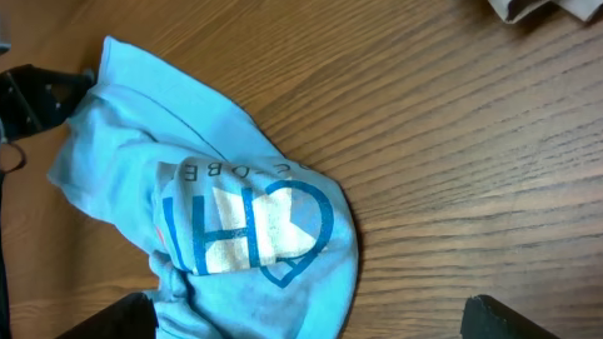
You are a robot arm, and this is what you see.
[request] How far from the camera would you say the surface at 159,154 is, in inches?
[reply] 15.1 inches.
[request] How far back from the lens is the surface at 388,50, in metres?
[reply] 0.272 metres.
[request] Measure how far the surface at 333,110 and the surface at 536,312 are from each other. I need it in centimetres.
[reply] 17.5 centimetres.
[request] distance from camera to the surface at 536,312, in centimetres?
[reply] 20.7 centimetres.
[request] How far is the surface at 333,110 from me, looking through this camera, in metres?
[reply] 0.293 metres.
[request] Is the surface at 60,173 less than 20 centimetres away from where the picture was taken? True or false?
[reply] False.
